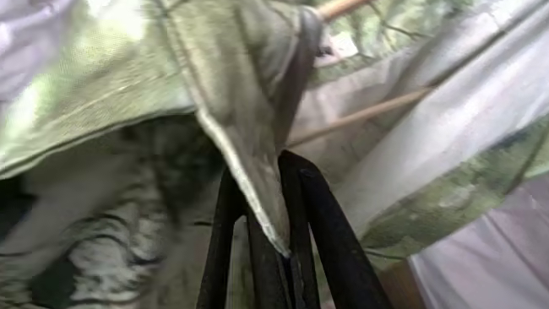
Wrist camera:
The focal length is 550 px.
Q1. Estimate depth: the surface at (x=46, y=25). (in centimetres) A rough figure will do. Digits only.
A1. 85

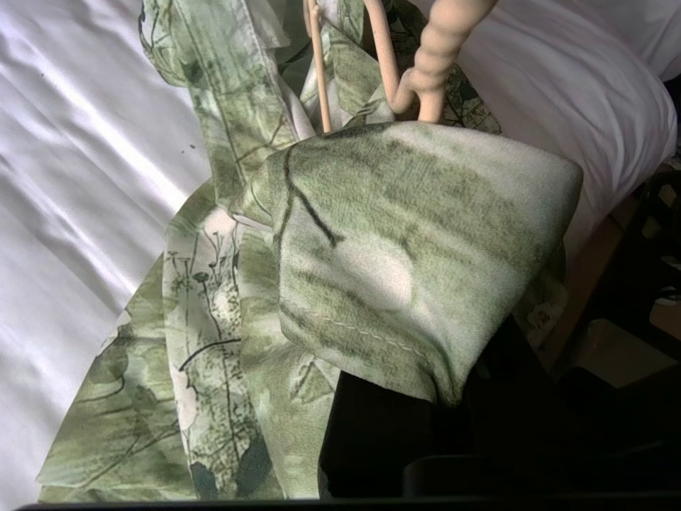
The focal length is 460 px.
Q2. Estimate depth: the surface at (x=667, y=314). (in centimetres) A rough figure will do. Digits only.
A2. 37

